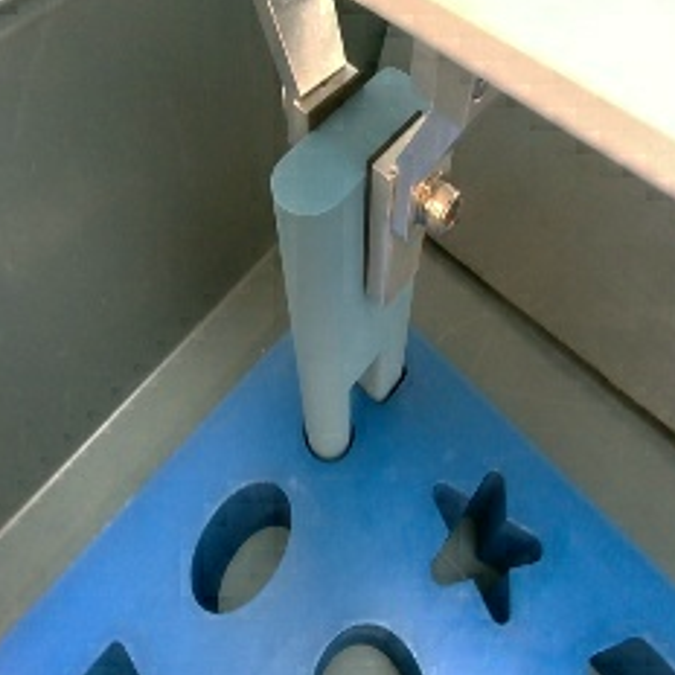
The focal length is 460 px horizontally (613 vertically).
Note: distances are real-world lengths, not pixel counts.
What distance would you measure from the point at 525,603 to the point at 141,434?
0.663 feet

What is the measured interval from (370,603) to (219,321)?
0.17 m

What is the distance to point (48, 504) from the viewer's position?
23.6cm

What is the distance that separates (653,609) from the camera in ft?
0.57

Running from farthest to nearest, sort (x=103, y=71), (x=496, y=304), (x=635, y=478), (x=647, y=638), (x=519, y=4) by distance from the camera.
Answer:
1. (x=496, y=304)
2. (x=635, y=478)
3. (x=103, y=71)
4. (x=647, y=638)
5. (x=519, y=4)

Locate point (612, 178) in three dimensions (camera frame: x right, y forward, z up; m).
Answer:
(0.153, 0.251, 0.066)

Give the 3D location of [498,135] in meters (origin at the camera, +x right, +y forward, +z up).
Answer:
(0.099, 0.278, 0.093)

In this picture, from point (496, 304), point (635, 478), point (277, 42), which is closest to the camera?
point (277, 42)

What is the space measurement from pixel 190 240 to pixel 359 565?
0.17 m

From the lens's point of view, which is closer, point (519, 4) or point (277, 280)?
point (519, 4)

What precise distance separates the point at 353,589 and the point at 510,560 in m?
0.07

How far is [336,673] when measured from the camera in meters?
0.19

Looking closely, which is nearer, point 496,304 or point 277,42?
point 277,42

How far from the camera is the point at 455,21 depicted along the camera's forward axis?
0.07m

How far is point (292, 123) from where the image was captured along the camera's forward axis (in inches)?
5.13

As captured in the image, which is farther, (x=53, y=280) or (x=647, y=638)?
(x=53, y=280)

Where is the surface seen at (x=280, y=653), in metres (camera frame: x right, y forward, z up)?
(-0.021, 0.165, -0.087)

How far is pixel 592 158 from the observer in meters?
0.26

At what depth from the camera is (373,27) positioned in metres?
0.31

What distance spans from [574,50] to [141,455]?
245 millimetres

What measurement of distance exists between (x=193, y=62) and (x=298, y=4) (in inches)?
5.45

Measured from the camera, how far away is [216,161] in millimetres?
260

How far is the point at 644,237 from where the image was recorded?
0.25 metres
